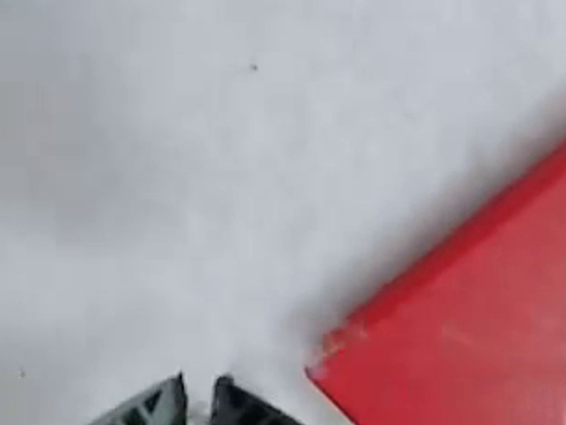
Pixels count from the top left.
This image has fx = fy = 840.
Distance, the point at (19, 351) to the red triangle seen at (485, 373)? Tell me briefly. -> Somewhere around 8.6 centimeters.
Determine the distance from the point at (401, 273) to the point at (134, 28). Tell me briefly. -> Looks like 6.2 centimeters.
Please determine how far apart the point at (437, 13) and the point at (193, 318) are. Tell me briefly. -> About 6.6 centimeters apart.
